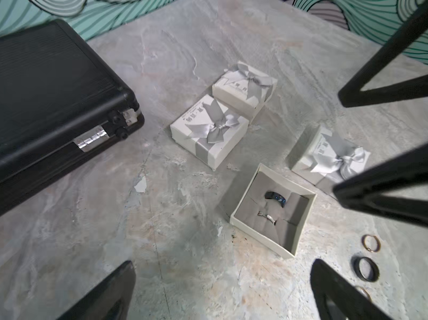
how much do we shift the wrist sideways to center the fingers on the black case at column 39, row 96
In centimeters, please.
20.9 centimeters left.
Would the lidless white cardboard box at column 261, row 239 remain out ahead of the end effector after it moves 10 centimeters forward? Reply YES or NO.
NO.
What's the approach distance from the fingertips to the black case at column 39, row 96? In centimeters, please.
15.3 centimeters.
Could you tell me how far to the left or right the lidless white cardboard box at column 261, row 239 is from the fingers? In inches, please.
1.6 inches right.
